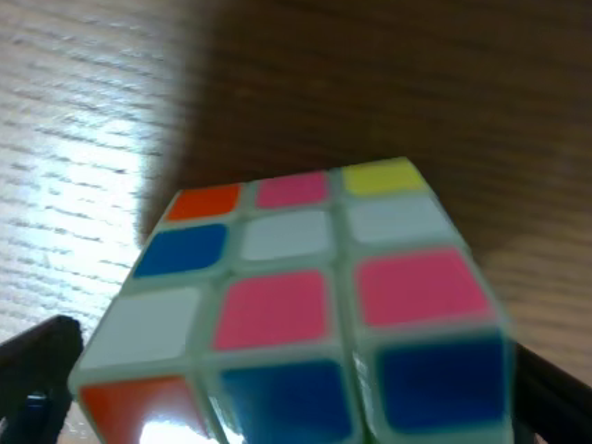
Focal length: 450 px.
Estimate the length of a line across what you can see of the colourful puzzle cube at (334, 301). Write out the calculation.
Real size ≈ 5.6 cm
Endpoints: (114, 301), (495, 301)
Size in the image = 495 − 114 = 381 px
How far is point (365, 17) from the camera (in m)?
0.09
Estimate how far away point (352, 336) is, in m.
0.06
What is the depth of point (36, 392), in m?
0.08
